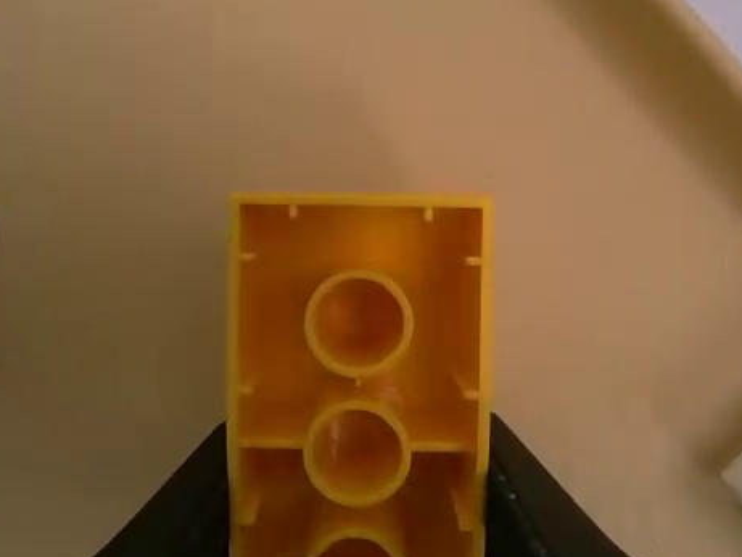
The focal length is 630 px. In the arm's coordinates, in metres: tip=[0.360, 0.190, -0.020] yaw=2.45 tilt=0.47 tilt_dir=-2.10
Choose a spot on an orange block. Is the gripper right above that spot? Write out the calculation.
Orange block: pixel (361, 354)
Going straight down, the gripper lands at: (358, 451)
Error right in the image ~ 0.001 m
Error up in the image ~ 0.018 m
Image right, in the arm's axes = (cos(yaw), sin(yaw)) = (cos(2.45), sin(2.45)) = (-0.770, 0.638)
Image up, in the arm's axes = (-sin(yaw), cos(yaw)) = (-0.638, -0.770)
Move = error right * image right + error up * image up = 0.001 * (-0.770, 0.638) + 0.018 * (-0.638, -0.770) = (-0.012, -0.013) m
Goal = tip + move = (0.360, 0.190) + (-0.012, -0.013) = (0.348, 0.177) m
Length of the move = sqrt((-0.012)**2 + (-0.013)**2) = 0.018 m
Lined up (within 0.02 m)? 0.018 < 0.02, so yes
